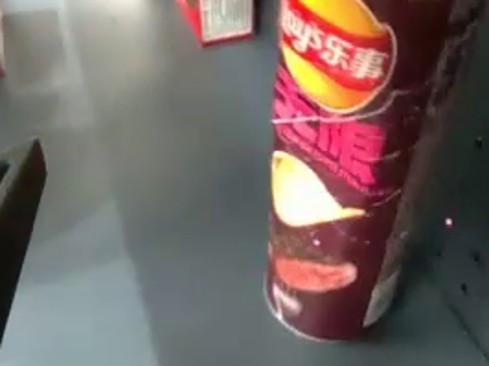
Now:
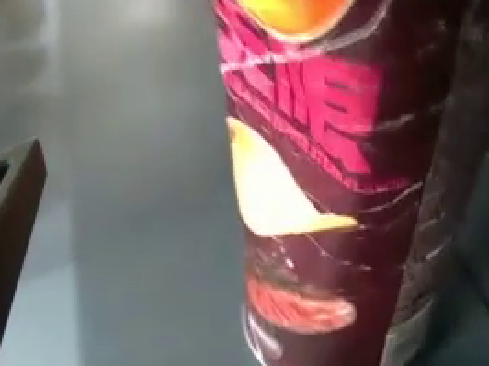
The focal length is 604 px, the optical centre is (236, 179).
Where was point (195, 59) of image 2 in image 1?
[198, 101]
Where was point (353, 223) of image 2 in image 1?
[362, 213]
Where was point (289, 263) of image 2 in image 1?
[316, 242]
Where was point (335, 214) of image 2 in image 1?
[352, 208]
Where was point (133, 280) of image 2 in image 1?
[176, 269]
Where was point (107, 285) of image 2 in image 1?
[156, 274]
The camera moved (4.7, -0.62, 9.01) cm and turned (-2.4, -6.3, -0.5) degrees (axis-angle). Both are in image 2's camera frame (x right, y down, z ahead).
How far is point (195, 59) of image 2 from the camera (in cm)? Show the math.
In image 1: (198, 101)
Lens distortion: small
Without the rotation = (198, 101) rotated by (2.4, 6.3, 0.5) degrees = (265, 75)
Disparity in x = 265 - 195 = 70 px
Pixels from centre = 265 - 236 = 29 px
Depth = (focal length * move right - pixels from centre * move ahead) / disparity = (604 * 4.7 - 29 * 9.01) / 70 = (2838.8 - 261.29) / 70 = 2577.51 / 70 = 36.8 cm
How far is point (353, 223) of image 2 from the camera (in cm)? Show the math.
In image 1: (362, 213)
Lens distortion: small
Without the rotation = (362, 213) rotated by (2.4, 6.3, 0.5) degrees = (433, 190)
Disparity in x = 433 - 353 = 80 px
Pixels from centre = 433 - 236 = 197 px
Depth = (focal length * move right - pixels from centre * move ahead) / disparity = (604 * 4.7 - 197 * 9.01) / 80 = (2838.8 - 1774.97) / 80 = 1063.83 / 80 = 13.3 cm
